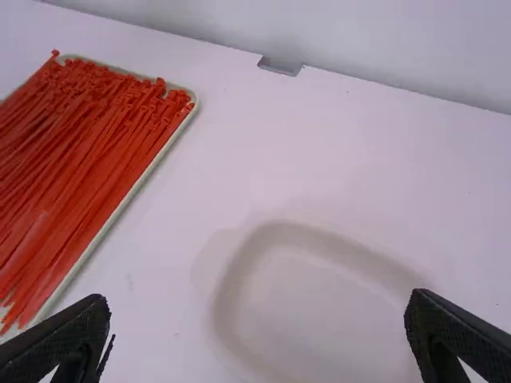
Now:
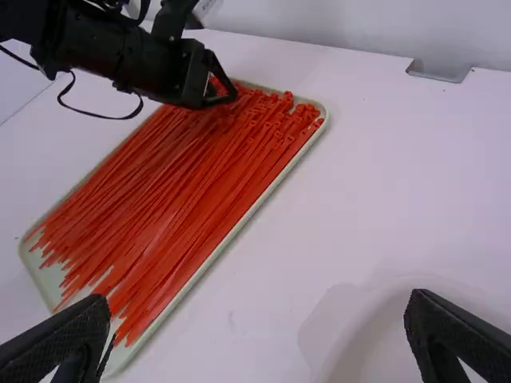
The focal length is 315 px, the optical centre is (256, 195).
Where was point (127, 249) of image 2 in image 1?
[2, 237]
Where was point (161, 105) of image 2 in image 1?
[20, 87]
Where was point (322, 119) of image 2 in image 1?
[193, 103]
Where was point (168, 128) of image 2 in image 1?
[32, 112]
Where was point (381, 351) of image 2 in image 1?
[254, 273]
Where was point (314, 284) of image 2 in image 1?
[199, 237]
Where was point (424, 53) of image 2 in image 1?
[270, 52]
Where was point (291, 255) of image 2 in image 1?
[178, 218]
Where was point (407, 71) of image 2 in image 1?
[258, 65]
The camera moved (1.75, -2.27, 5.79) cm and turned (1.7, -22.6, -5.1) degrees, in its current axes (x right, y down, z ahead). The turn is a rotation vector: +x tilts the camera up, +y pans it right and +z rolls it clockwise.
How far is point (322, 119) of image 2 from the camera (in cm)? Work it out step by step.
Same point in image 1: (193, 103)
Lens distortion: small
With the camera's turn undone = (193, 103) rotated by (-1.7, 22.6, 5.1) degrees = (327, 113)
Disparity in y = 113 - 119 = -6 px, too small to triangulate
Estimated depth: about 36.8 cm
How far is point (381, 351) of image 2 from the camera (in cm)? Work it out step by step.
Same point in image 1: (254, 273)
Lens distortion: small
With the camera's turn undone = (254, 273) rotated by (-1.7, 22.6, 5.1) degrees = (377, 295)
Disparity in y = 295 - 351 = -56 px
Pixels from centre = 295 - 195 = 100 px
Depth = (focal length * move down - pixels from centre * move ahead) / disparity = (315 * (-2.27) - 100 * 5.79) / (-56) = (-715.05 - 579) / (-56) = -1294.05 / (-56) = 23.1 cm
